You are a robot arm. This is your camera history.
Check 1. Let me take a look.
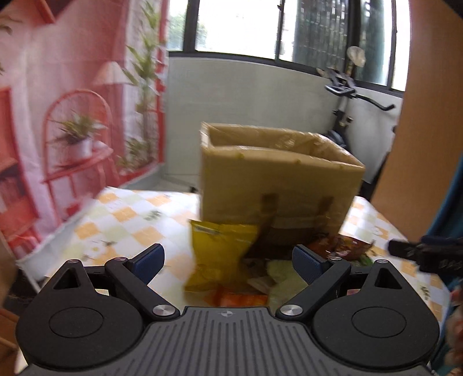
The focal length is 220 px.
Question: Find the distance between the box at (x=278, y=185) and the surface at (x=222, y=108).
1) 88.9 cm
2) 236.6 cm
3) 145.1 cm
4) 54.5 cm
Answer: 3) 145.1 cm

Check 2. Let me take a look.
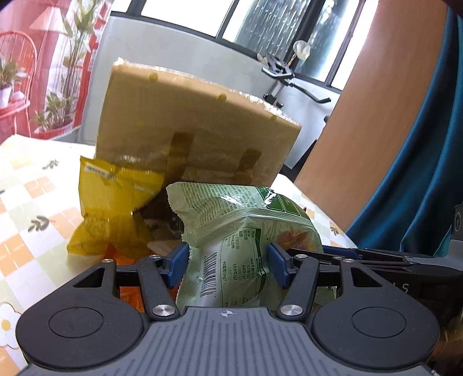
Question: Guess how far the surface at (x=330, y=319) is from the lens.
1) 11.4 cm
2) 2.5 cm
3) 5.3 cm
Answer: 3) 5.3 cm

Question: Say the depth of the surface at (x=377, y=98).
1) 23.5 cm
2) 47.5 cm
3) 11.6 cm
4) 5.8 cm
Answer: 2) 47.5 cm

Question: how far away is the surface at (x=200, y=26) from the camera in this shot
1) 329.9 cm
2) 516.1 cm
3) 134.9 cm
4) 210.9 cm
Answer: 3) 134.9 cm

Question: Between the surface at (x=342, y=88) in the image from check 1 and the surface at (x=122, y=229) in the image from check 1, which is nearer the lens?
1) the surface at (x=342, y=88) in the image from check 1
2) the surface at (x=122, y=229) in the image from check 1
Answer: 2) the surface at (x=122, y=229) in the image from check 1

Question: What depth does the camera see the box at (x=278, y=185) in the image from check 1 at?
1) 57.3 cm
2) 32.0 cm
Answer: 2) 32.0 cm

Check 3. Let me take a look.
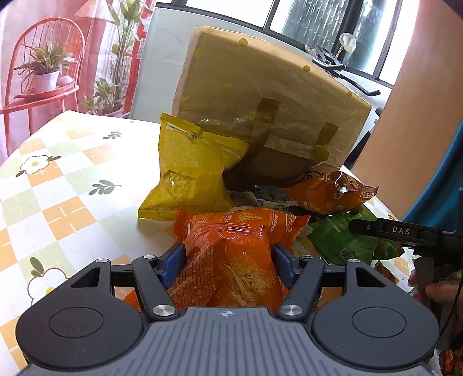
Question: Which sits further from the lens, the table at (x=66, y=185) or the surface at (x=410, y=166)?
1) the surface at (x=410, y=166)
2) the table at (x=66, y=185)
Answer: 1) the surface at (x=410, y=166)

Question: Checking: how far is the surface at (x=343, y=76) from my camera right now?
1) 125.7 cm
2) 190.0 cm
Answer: 1) 125.7 cm

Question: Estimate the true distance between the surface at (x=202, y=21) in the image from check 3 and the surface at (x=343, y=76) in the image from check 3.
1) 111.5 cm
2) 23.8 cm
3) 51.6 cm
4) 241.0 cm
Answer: 1) 111.5 cm

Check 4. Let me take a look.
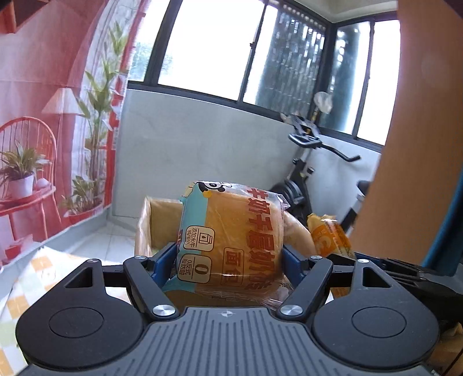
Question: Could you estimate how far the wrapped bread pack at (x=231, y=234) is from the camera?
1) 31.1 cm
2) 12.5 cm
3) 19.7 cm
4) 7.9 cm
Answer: 2) 12.5 cm

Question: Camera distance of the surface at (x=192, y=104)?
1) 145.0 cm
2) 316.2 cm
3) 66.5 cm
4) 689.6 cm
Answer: 1) 145.0 cm

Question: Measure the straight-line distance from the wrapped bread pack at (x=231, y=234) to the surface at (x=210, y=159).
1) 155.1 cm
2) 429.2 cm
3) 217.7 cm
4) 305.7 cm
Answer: 1) 155.1 cm

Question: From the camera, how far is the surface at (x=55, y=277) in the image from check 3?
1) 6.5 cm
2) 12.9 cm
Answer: 2) 12.9 cm

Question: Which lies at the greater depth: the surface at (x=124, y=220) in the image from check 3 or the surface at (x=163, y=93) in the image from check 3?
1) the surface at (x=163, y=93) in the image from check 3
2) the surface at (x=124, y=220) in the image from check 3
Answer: 1) the surface at (x=163, y=93) in the image from check 3

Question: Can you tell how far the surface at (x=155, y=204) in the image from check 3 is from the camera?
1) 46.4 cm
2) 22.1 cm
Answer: 2) 22.1 cm

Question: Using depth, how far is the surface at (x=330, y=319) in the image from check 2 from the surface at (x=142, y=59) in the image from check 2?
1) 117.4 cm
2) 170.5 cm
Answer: 2) 170.5 cm

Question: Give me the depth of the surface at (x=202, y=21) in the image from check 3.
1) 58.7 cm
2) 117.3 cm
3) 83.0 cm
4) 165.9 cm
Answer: 2) 117.3 cm

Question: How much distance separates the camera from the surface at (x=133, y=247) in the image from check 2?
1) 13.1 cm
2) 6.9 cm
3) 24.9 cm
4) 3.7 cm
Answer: 3) 24.9 cm

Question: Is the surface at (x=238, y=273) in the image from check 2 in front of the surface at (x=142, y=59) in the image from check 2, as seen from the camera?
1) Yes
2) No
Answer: 1) Yes

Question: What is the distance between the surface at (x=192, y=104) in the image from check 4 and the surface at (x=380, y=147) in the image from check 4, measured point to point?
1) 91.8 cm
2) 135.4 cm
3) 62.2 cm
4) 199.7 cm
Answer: 2) 135.4 cm

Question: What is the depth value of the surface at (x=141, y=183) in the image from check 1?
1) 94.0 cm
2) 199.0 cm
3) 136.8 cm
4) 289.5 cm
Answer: 3) 136.8 cm

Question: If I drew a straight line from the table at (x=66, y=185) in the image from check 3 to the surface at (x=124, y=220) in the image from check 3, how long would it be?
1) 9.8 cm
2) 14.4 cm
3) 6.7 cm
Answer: 1) 9.8 cm

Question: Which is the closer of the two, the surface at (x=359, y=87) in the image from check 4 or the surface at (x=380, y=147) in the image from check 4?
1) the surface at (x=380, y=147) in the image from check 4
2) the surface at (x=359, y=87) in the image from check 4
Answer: 1) the surface at (x=380, y=147) in the image from check 4

